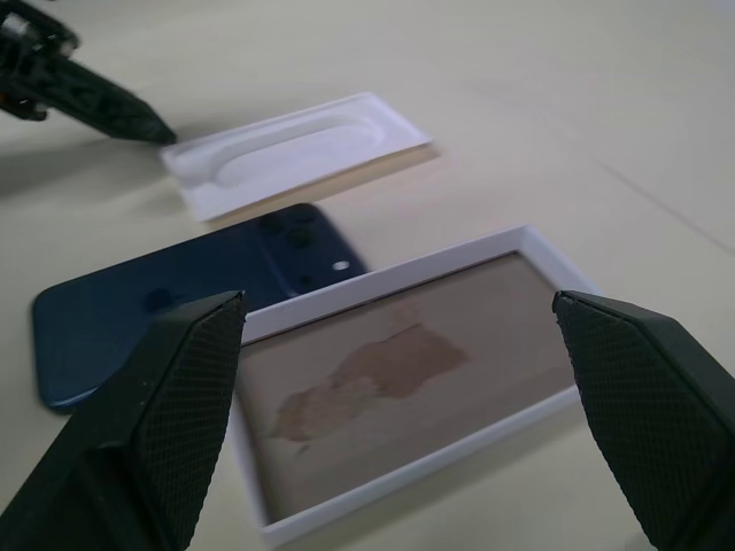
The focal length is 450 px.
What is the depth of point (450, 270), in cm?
22.6
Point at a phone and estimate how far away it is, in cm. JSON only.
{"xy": [281, 255], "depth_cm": 23.7}
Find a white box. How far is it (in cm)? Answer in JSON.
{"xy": [300, 310], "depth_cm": 20.9}
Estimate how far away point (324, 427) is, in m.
0.174
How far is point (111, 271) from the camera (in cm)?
23.6
